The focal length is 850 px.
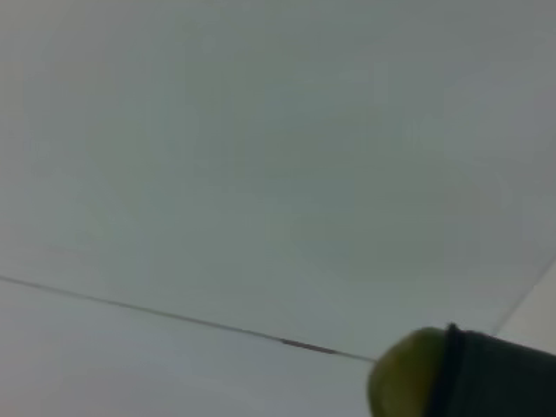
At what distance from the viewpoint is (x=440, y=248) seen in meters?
0.528

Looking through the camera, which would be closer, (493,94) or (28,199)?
(493,94)

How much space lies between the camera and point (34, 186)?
1.805 feet

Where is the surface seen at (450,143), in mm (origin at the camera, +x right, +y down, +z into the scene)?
(94, -36, 465)

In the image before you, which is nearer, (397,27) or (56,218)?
(397,27)

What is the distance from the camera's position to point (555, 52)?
1.348 ft

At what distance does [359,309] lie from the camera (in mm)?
588

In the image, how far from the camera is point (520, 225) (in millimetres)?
502

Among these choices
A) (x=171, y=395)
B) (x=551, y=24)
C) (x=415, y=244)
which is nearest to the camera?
(x=551, y=24)

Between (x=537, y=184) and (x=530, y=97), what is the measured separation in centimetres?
6.3

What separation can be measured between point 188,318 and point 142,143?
0.176 m

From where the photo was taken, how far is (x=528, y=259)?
1.714ft

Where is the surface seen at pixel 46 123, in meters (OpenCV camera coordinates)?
(-0.137, -0.050, 0.505)

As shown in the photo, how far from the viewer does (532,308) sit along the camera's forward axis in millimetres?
562

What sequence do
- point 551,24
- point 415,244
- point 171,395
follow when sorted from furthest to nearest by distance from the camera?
1. point 171,395
2. point 415,244
3. point 551,24

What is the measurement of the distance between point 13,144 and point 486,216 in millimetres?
290

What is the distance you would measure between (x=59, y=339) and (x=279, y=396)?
0.608 feet

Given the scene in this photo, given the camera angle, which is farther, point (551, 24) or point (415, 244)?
point (415, 244)

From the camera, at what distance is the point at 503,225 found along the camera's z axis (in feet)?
1.655

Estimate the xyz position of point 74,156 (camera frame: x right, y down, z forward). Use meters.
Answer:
(-0.125, -0.032, 0.521)

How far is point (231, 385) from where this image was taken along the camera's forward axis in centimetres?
69.4

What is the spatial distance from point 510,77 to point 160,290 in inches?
11.83

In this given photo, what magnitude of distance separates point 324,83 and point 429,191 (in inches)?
3.77
